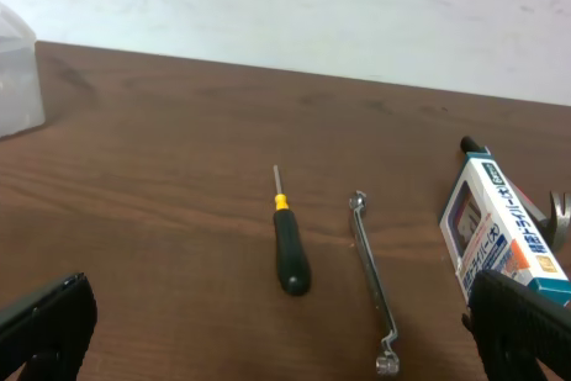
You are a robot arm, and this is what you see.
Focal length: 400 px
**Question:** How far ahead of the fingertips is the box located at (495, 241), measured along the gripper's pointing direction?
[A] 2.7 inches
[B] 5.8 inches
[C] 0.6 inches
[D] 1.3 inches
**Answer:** [B]

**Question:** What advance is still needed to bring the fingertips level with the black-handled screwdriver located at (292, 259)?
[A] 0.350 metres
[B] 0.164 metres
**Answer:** [B]

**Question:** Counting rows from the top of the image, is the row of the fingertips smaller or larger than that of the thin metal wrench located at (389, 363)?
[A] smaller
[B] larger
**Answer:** [A]

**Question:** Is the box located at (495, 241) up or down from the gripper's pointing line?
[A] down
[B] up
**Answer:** [A]

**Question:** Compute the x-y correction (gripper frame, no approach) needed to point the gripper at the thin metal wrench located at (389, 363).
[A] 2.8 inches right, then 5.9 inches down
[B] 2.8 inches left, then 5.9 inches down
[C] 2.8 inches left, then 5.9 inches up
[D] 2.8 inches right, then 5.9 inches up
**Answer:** [A]

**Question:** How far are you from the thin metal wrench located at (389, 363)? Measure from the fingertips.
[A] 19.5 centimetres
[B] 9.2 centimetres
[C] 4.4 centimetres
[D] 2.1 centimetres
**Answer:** [A]

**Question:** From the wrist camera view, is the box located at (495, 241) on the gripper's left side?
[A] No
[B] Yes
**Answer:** [A]

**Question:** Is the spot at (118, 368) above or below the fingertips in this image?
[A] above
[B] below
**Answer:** [B]

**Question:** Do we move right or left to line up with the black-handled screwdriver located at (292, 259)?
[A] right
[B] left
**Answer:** [A]

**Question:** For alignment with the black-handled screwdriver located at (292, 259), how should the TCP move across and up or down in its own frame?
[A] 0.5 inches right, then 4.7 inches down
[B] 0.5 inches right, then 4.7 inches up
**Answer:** [A]

